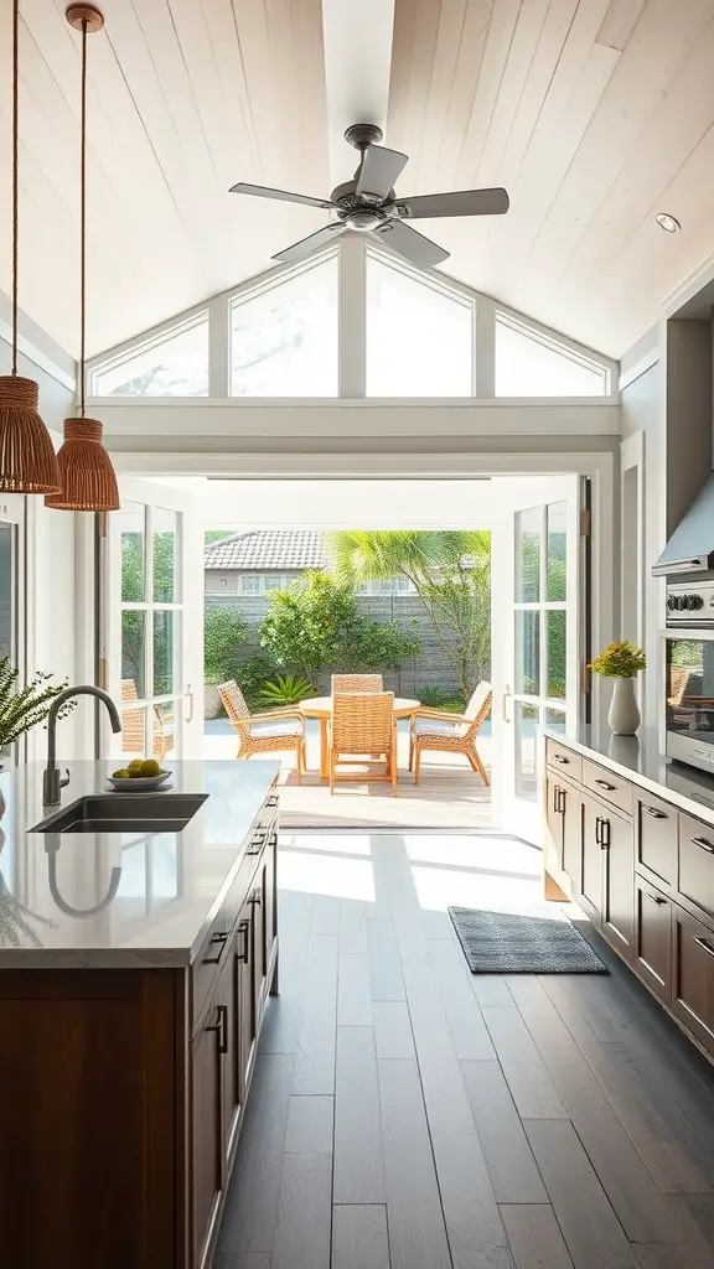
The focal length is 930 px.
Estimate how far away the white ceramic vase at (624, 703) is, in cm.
383.6
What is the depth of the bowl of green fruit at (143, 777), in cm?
265.8
